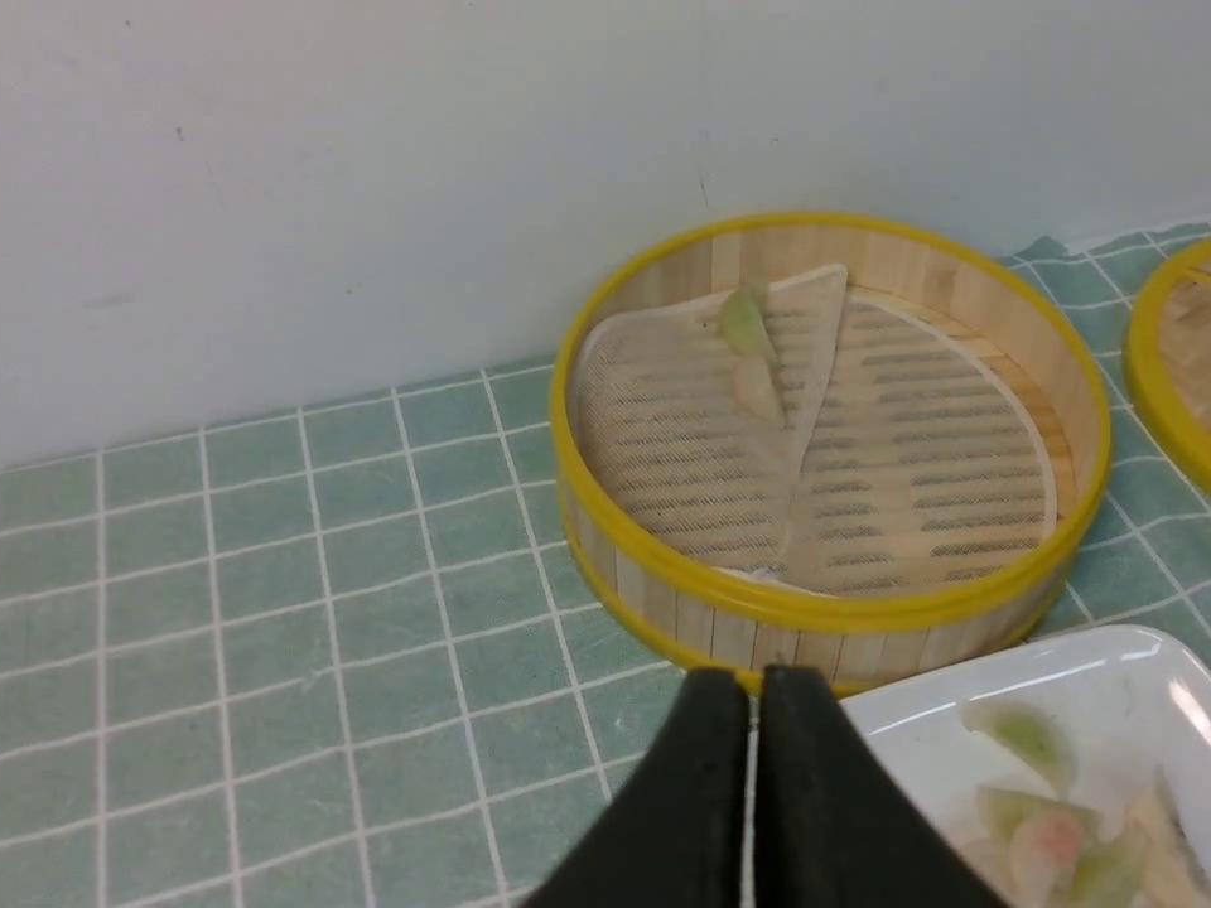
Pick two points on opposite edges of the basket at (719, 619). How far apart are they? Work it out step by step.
Real size ~ 24.4 cm
Edges: (556, 453), (1109, 453)
Size in the image = 1109 - 556 = 553 px
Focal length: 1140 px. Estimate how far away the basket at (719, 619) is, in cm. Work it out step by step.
Distance = focal length * real size / size in the image = 1140 * 24.4 / 553 = 50.3 cm
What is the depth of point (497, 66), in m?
0.491
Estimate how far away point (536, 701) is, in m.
0.489
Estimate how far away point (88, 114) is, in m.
0.442
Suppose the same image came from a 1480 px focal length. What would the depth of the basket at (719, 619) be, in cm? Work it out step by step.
Distance = focal length * real size / size in the image = 1480 * 24.4 / 553 = 65.3 cm
